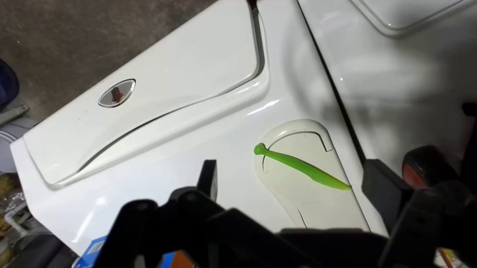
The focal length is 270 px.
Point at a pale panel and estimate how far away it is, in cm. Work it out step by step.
Position in the image: (328, 212)
Opposite edges: (275, 198), (343, 169)
Apparent size = √((343 − 275)² + (198 − 169)²) = 74 px
True size ≈ 12.7 cm
Depth = focal length × true size ÷ apparent size = 270 × 12.7 ÷ 74 = 46.3 cm
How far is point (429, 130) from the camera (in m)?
0.402
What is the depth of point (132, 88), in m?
0.477
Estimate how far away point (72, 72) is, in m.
1.447
